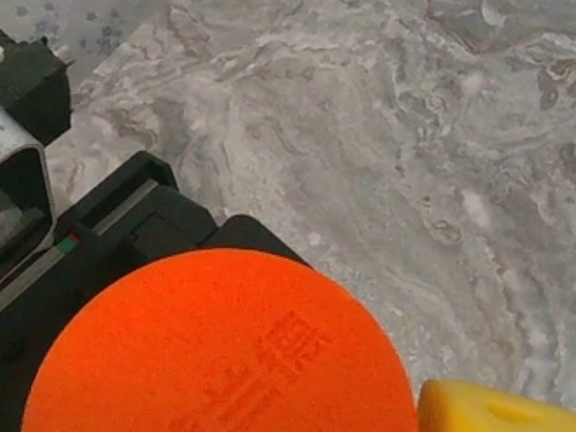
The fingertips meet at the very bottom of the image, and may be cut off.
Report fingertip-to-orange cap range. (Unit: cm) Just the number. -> 1.4
